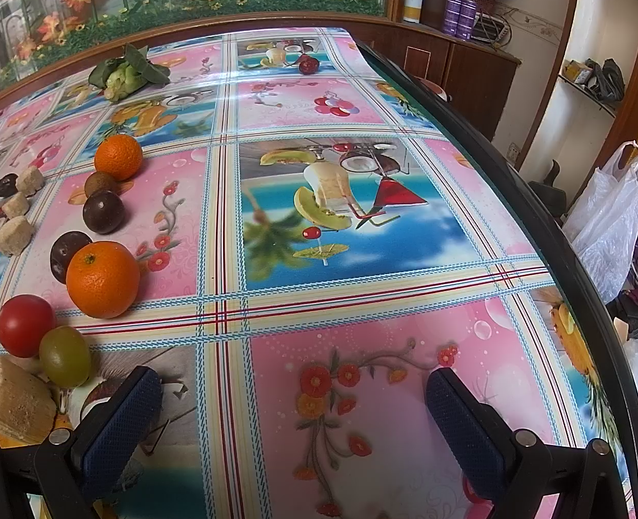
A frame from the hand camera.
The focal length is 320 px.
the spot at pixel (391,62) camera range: 37.1cm.
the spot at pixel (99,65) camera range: 29.2cm.
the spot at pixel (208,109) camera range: 25.5cm.
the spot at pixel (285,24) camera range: 93.6cm.
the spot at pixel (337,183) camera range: 18.7cm.
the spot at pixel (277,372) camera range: 11.2cm.
